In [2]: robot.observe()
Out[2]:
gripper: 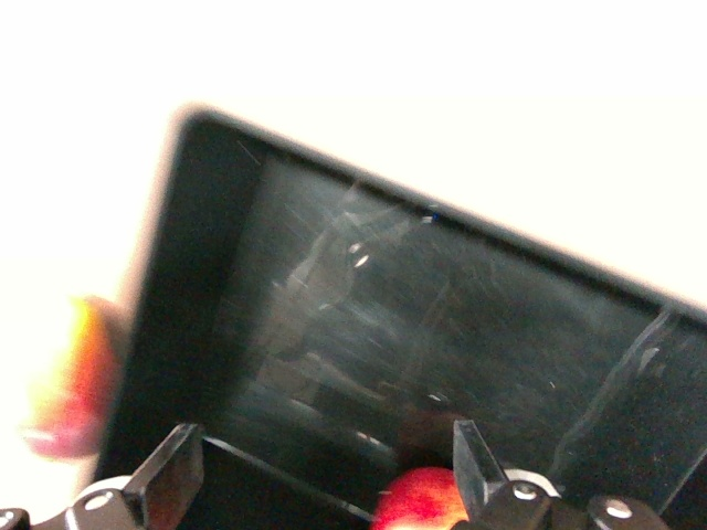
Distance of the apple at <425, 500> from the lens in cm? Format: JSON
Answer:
{"result_cm": 23.9}
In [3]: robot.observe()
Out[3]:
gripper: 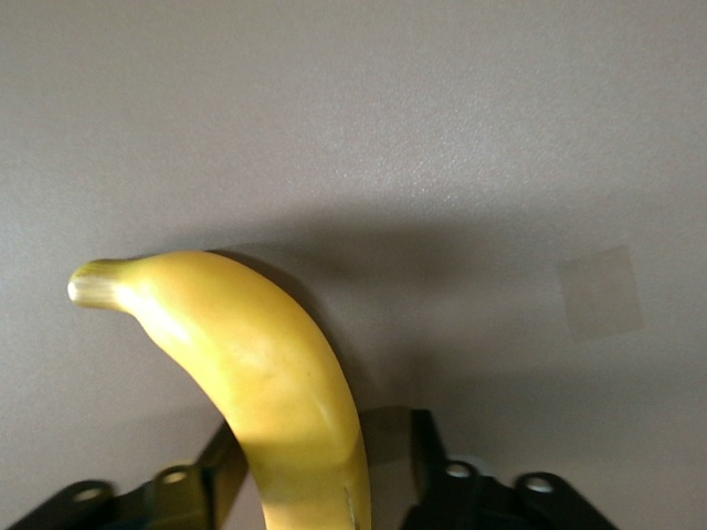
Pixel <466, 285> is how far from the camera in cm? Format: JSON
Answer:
{"result_cm": 14.7}
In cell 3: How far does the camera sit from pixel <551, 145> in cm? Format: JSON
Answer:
{"result_cm": 13.6}
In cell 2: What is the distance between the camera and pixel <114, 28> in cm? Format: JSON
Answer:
{"result_cm": 26.3}
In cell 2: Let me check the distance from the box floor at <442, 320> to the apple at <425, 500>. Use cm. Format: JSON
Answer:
{"result_cm": 10.2}
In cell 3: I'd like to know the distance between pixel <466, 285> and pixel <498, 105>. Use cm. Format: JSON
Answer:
{"result_cm": 5.9}
